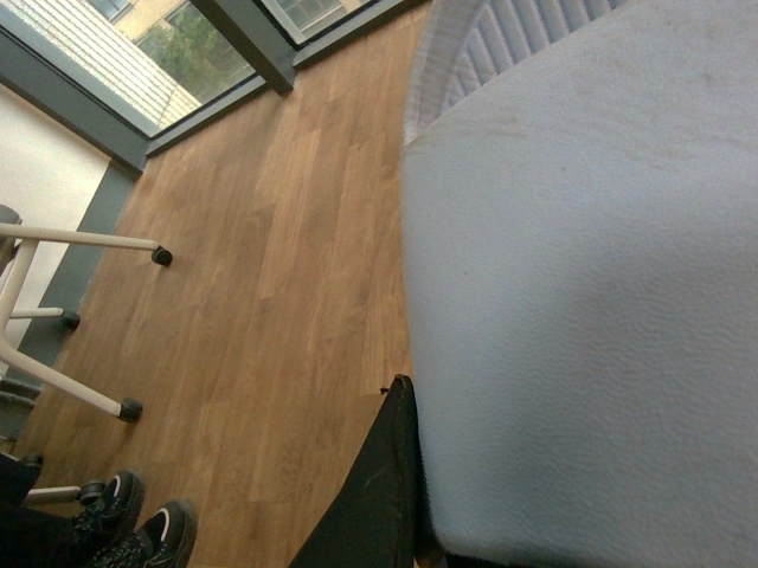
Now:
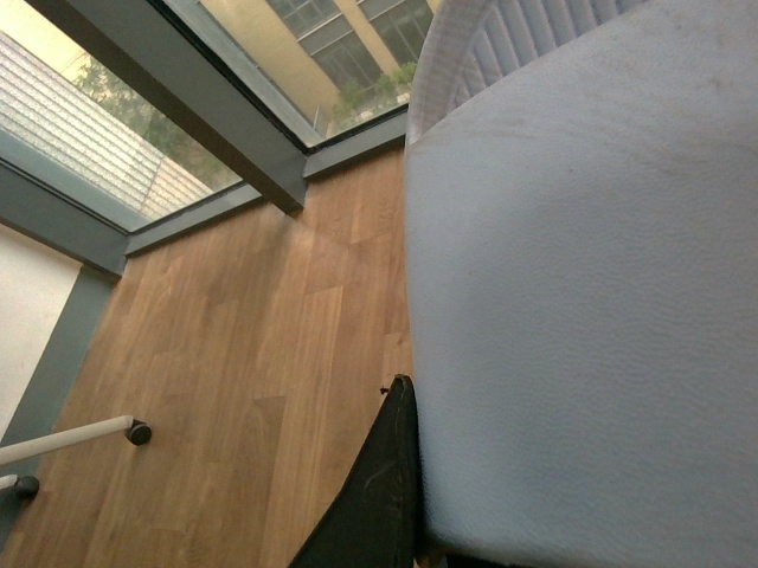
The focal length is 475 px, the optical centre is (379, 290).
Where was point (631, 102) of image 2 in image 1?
moved
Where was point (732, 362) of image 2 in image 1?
moved
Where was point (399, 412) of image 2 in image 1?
on the gripper
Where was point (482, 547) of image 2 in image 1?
on the gripper
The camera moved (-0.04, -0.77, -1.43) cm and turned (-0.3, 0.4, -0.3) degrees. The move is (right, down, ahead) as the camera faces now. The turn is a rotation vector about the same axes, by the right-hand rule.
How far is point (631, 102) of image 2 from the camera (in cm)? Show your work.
Match in image 1: it moved, so can't triangulate
Estimated depth ≈ 6.9 cm
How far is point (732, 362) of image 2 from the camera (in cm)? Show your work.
Match in image 1: it moved, so can't triangulate
Estimated depth ≈ 6.4 cm
